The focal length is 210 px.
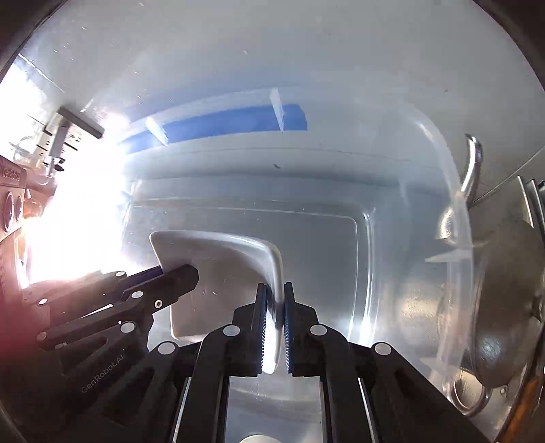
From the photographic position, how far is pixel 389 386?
43 mm

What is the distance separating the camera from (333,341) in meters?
0.07

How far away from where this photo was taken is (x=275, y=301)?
0.11m

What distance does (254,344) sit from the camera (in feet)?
0.23

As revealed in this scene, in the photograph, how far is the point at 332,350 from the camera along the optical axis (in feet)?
0.21

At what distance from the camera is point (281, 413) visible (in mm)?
192

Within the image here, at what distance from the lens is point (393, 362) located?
53 mm

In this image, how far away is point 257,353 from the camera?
6.7 cm
